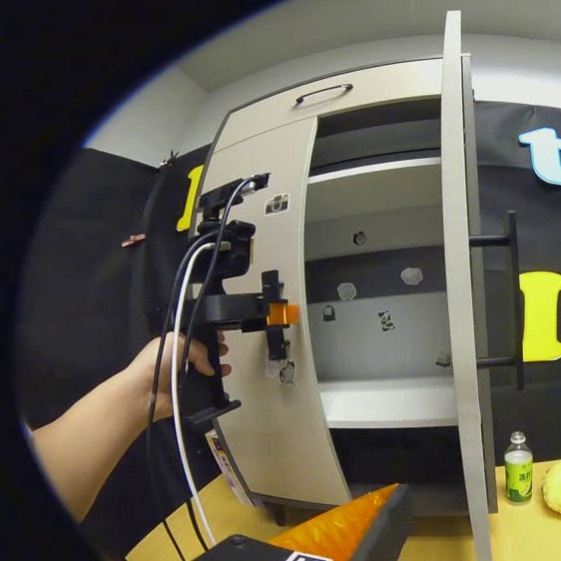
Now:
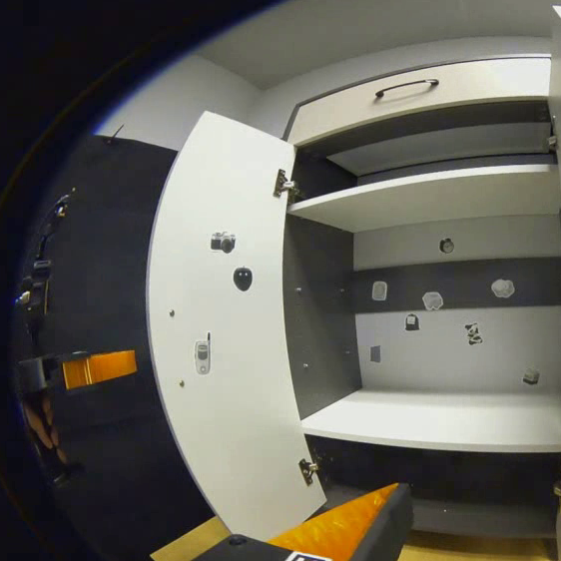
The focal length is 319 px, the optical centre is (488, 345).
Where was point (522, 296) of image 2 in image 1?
[430, 283]
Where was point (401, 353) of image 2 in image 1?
[322, 343]
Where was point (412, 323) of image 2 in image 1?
[329, 314]
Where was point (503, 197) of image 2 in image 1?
[407, 189]
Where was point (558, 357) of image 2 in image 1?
hidden
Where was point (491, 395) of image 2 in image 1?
[407, 378]
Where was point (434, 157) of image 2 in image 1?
[352, 155]
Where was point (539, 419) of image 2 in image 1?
[446, 397]
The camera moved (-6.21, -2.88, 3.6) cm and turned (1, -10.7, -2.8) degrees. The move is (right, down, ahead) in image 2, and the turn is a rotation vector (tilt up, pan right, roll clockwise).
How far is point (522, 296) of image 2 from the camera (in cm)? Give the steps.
Match in image 1: (430, 283)
Lens distortion: too large to triangulate
Estimated depth ≈ 66.0 cm
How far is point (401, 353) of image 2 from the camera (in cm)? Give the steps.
Match in image 1: (322, 343)
Lens distortion: too large to triangulate
Estimated depth ≈ 72.0 cm
